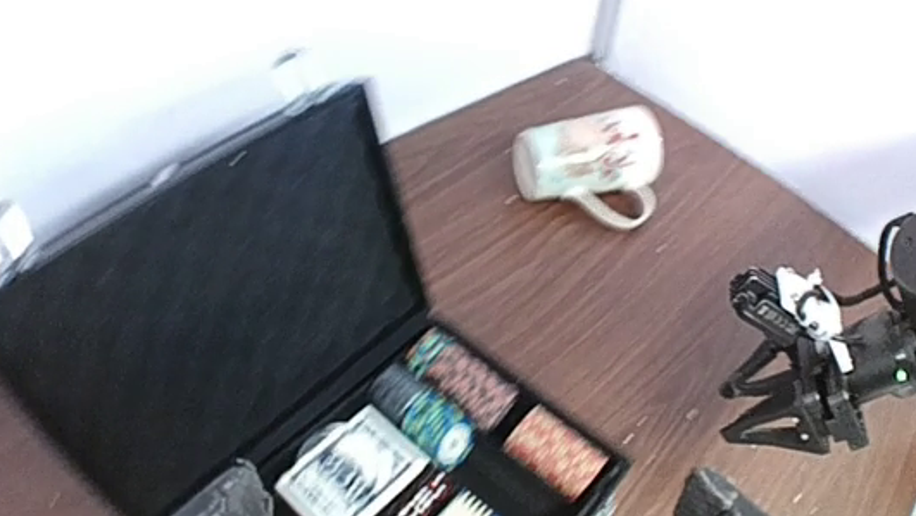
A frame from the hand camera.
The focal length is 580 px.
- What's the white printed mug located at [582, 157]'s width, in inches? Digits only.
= 4.4
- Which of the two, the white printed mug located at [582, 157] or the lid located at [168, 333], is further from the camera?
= white printed mug
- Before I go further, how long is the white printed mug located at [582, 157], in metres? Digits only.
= 0.162
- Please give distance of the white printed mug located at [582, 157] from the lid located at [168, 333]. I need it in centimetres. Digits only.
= 42.9
